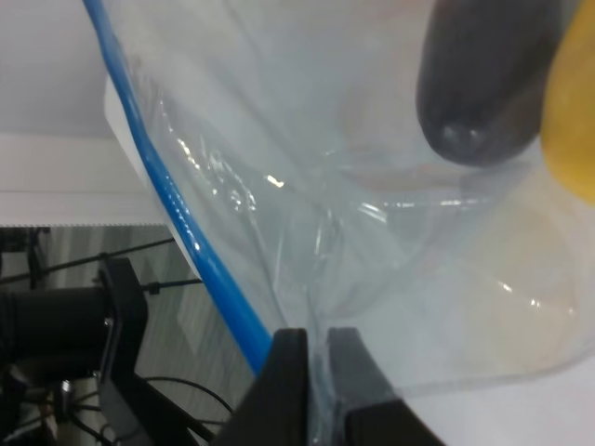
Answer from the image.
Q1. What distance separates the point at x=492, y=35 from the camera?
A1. ~21.1 cm

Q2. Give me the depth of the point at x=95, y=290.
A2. ~61.6 cm

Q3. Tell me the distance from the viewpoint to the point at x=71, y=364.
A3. ~58.9 cm

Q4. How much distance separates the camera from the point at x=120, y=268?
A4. ~63.4 cm

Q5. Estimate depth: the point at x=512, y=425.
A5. ~23.4 cm

